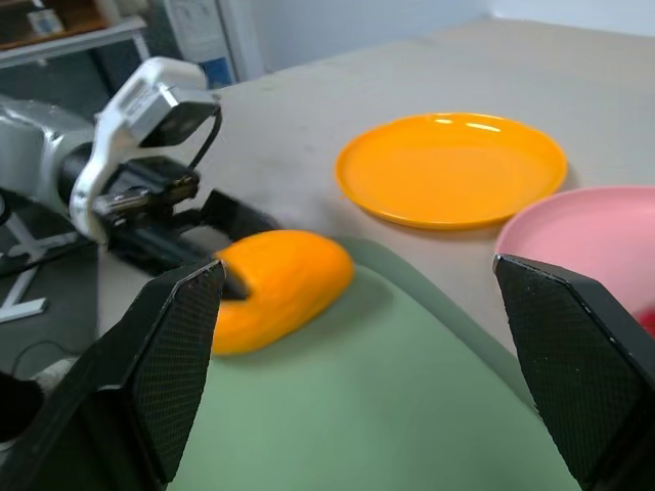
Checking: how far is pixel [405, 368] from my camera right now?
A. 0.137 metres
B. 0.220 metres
B
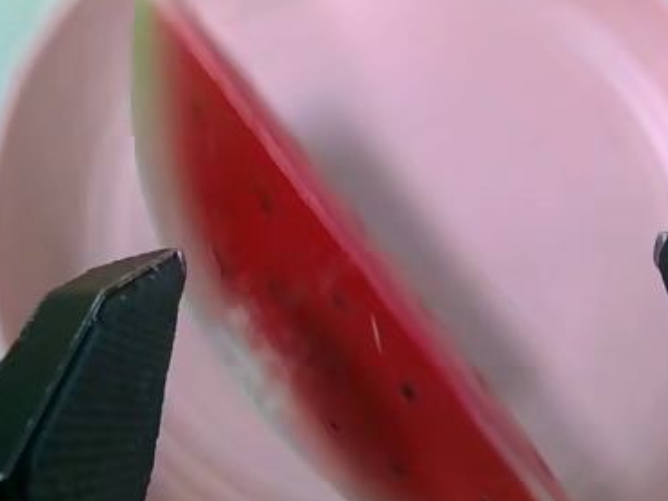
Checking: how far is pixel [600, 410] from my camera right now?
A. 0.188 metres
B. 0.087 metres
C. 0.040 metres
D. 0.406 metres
A
